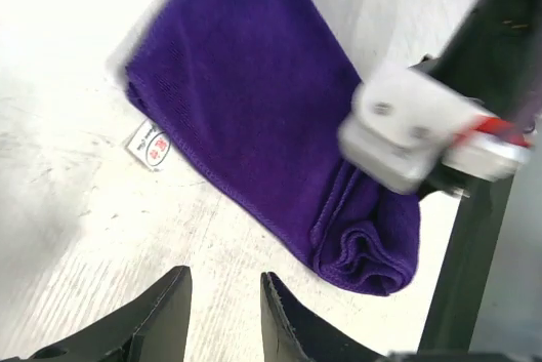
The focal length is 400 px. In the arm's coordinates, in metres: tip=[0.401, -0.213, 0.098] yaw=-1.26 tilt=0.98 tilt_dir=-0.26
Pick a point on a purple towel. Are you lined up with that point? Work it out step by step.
Purple towel: at (241, 71)
Where the gripper would land, going straight down: (126, 247)
Gap right in the picture ≈ 0.078 m
Gap up in the picture ≈ 0.106 m
Picture right, in the arm's axes = (cos(yaw), sin(yaw)) = (cos(-1.26), sin(-1.26)) = (0.306, -0.952)
Picture up, in the arm's axes = (-sin(yaw), cos(yaw)) = (0.952, 0.306)
Move = gap right · picture right + gap up · picture up = 0.078 · (0.306, -0.952) + 0.106 · (0.952, 0.306) = (0.125, -0.042) m
Target = tip + move = (0.401, -0.213) + (0.125, -0.042) = (0.526, -0.255) m
Length of the move = √(0.125² + (-0.042)²) = 0.132 m
Lined up (within 0.02 m)? 0.132 ≥ 0.02, so no
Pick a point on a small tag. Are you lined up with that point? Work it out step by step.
Small tag: at (150, 145)
Where the gripper would land, going straight down: (126, 247)
Gap right in the picture ≈ 0.015 m
Gap up in the picture ≈ 0.056 m
Picture right, in the arm's axes = (cos(yaw), sin(yaw)) = (cos(-1.26), sin(-1.26)) = (0.306, -0.952)
Picture up, in the arm's axes = (-sin(yaw), cos(yaw)) = (0.952, 0.306)
Move = gap right · picture right + gap up · picture up = 0.015 · (0.306, -0.952) + 0.056 · (0.952, 0.306) = (0.058, 0.003) m
Target = tip + move = (0.401, -0.213) + (0.058, 0.003) = (0.459, -0.210) m
Length of the move = √(0.058² + 0.003²) = 0.058 m
Lined up (within 0.02 m)? 0.058 ≥ 0.02, so no
